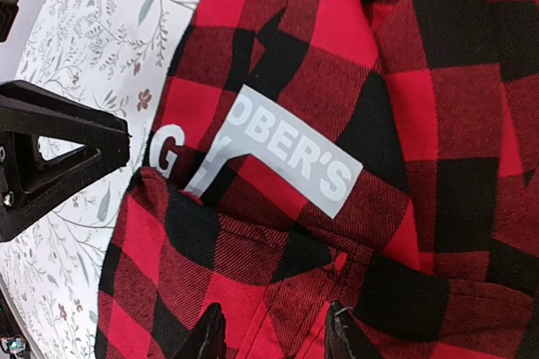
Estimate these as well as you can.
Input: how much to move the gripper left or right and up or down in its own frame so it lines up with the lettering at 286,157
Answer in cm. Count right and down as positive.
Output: [0.6, -3.1]
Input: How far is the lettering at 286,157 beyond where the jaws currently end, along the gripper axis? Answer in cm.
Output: 6.0
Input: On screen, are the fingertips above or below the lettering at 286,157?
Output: below
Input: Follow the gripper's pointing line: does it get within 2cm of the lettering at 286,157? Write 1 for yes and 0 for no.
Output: 0
